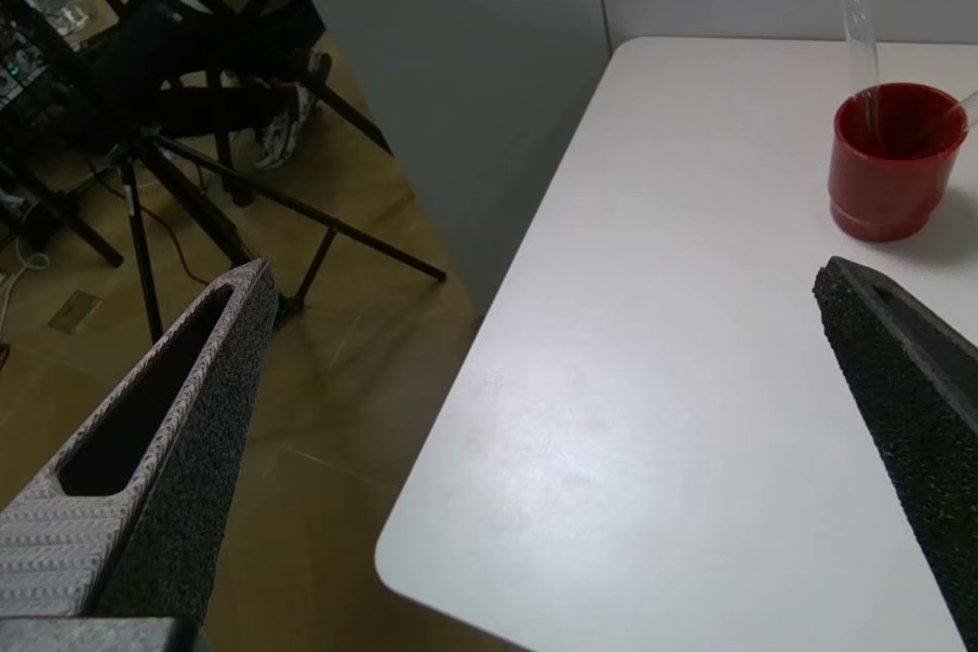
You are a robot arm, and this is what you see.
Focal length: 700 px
- Determine the length of the red cup.
- 0.113 m
